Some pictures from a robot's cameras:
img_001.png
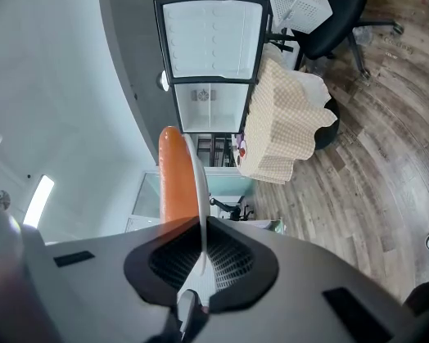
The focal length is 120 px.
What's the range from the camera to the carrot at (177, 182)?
approximately 11.4 cm
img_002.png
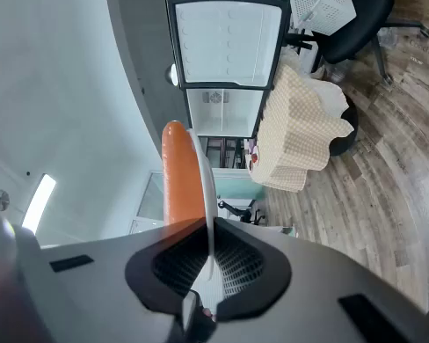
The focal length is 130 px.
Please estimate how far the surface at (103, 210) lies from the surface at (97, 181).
approximately 57.2 cm
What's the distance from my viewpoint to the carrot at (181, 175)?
approximately 11.8 cm
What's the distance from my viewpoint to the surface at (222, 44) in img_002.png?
approximately 34.7 cm
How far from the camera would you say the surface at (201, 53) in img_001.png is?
approximately 36.0 cm
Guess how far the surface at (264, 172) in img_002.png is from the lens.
approximately 70.6 cm
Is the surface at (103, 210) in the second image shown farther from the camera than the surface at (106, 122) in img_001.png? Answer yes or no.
yes
